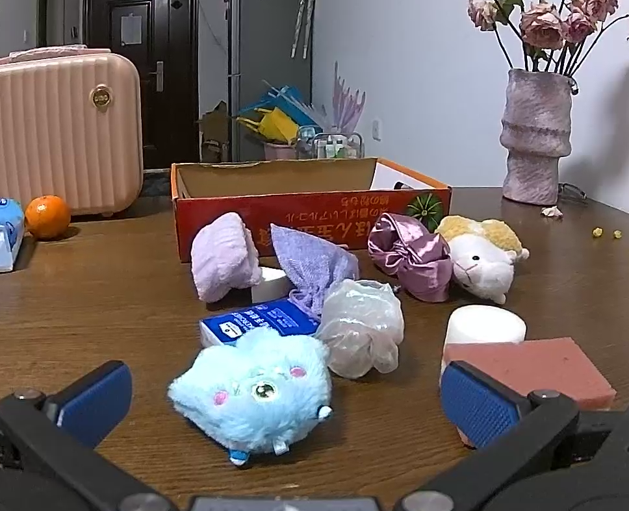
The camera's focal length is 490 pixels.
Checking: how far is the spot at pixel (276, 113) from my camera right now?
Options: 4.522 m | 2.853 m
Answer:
2.853 m
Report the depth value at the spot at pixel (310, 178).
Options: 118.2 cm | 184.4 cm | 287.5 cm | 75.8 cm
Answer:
75.8 cm
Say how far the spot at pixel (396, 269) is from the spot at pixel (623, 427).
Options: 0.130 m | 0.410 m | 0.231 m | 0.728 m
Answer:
0.410 m
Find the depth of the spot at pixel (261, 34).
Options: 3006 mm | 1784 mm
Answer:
3006 mm
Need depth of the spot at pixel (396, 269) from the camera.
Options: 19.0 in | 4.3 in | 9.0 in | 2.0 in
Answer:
19.0 in
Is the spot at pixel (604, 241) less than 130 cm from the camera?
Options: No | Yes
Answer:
Yes
